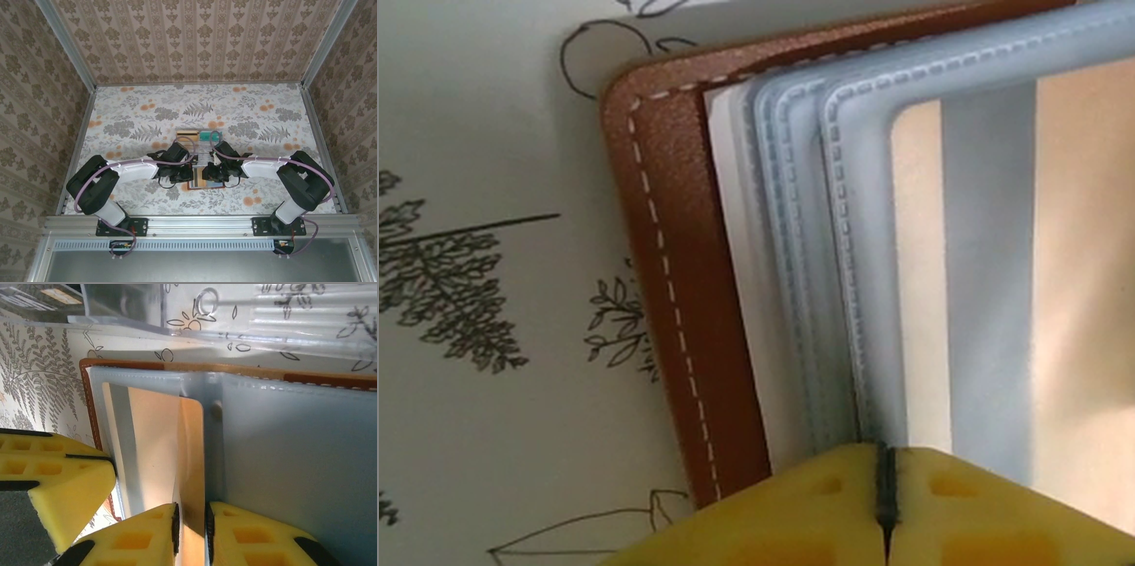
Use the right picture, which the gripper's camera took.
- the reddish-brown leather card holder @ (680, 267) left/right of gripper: left
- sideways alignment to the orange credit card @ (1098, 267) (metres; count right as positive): 0.028
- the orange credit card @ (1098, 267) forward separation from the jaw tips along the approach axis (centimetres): 1.7
